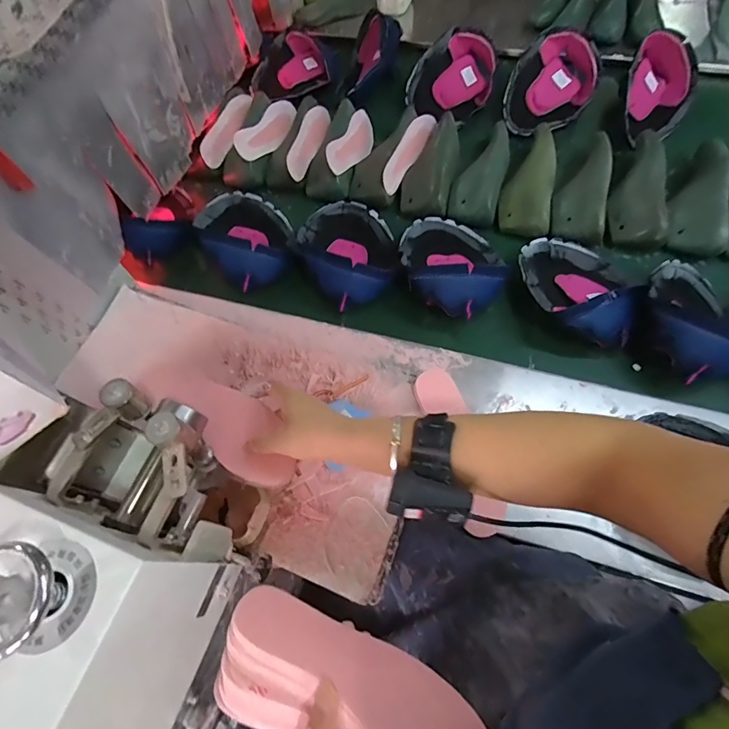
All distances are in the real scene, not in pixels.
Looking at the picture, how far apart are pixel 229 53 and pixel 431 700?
3.683ft

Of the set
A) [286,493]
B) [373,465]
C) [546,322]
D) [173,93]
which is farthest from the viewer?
[173,93]

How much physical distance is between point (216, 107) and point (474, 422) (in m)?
0.889

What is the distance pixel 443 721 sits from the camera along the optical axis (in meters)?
0.334

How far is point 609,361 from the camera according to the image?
0.674 m

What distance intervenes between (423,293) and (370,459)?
358mm

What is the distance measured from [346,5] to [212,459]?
1.193 meters

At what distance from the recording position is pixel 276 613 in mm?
378

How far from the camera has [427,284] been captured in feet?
2.204

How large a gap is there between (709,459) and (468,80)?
93.2 centimetres

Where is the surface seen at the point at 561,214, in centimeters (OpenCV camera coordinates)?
(35.0, -26.7, 77.9)

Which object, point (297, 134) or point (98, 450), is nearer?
point (98, 450)

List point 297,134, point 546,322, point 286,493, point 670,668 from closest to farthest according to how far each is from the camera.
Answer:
point 670,668 → point 286,493 → point 546,322 → point 297,134

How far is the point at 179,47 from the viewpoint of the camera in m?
0.777

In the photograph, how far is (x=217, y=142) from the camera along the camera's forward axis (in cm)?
91.4

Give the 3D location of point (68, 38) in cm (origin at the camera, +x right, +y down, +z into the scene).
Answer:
(-39.0, -43.0, 57.7)

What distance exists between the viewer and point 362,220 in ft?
2.715

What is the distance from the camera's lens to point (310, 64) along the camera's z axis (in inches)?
40.05

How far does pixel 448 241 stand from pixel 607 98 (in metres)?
0.572

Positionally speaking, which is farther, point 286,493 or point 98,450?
point 286,493

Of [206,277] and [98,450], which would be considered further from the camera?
[206,277]

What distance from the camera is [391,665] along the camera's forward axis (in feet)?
1.208

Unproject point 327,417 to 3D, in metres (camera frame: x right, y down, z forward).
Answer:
(-0.036, 0.052, 0.428)
